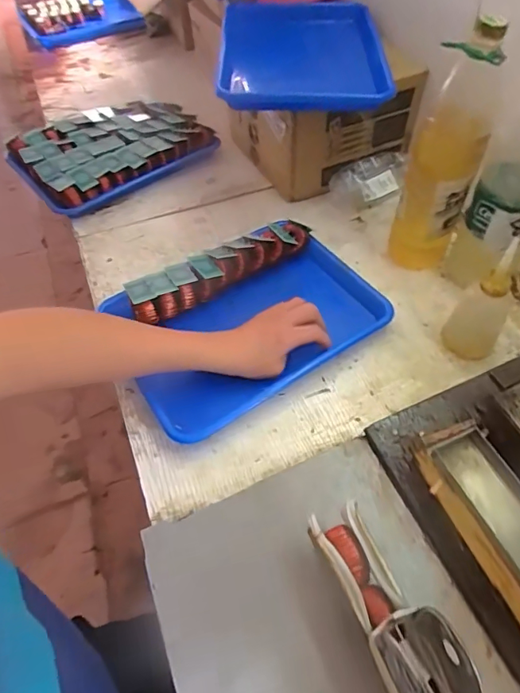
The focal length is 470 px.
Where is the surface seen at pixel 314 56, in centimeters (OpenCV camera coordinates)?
(9.0, -48.0, 74.2)

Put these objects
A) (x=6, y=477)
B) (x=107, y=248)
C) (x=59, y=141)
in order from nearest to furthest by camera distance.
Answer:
1. (x=107, y=248)
2. (x=59, y=141)
3. (x=6, y=477)

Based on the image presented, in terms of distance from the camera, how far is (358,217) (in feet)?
2.565

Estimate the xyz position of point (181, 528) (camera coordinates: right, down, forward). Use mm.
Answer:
(-76, 178, 471)

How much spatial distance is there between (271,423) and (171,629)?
22.0 cm

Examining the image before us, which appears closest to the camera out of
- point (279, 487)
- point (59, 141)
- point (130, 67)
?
point (279, 487)

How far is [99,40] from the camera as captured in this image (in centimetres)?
126.3

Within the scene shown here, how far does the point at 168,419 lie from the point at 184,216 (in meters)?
0.404

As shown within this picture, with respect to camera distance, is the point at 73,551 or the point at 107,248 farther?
the point at 73,551

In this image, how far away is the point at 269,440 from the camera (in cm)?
53.6

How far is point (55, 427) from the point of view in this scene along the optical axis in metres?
1.360

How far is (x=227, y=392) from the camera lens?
0.544m

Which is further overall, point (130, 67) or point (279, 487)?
point (130, 67)

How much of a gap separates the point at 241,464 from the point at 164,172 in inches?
22.31

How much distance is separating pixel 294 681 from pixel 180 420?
0.852 ft

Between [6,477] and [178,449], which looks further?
[6,477]

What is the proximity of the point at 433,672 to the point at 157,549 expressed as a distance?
25.3 cm

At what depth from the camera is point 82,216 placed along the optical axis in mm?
784

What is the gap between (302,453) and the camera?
0.531 meters

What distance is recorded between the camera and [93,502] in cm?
124.9

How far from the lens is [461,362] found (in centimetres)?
59.6

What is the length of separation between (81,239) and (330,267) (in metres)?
0.406

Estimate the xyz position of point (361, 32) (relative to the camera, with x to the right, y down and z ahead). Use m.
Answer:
(0.172, -0.532, 0.754)
